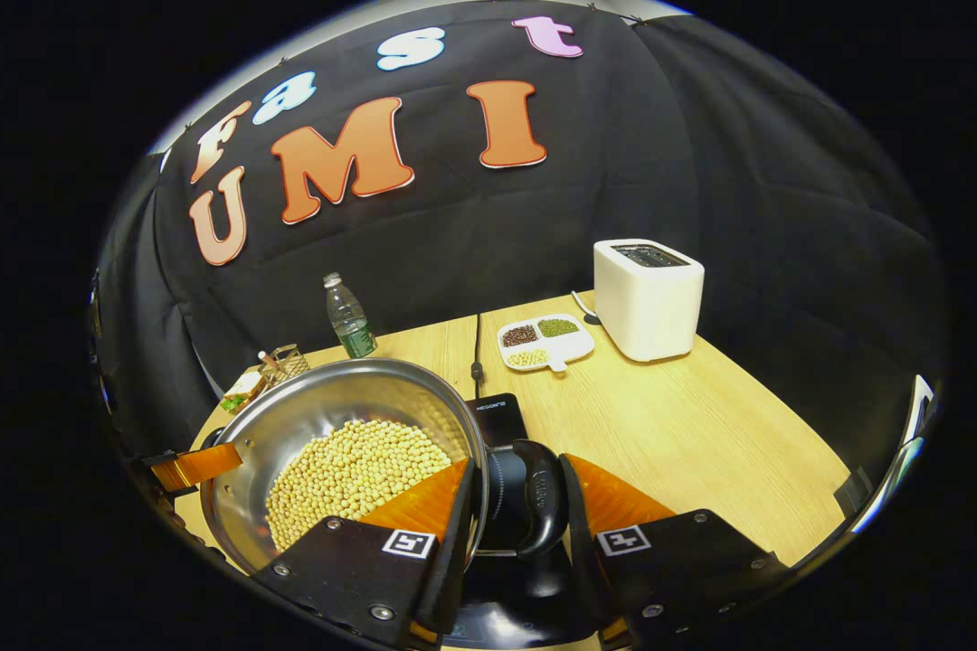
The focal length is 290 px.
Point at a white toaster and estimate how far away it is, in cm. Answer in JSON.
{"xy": [649, 278], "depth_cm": 33.1}
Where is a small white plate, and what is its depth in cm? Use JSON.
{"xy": [568, 346], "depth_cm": 47.3}
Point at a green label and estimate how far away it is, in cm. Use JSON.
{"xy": [359, 342], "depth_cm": 46.0}
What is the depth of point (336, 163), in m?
0.48
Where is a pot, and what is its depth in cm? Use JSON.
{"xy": [371, 387], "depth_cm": 23.6}
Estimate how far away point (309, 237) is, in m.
0.57
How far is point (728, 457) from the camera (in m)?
0.23
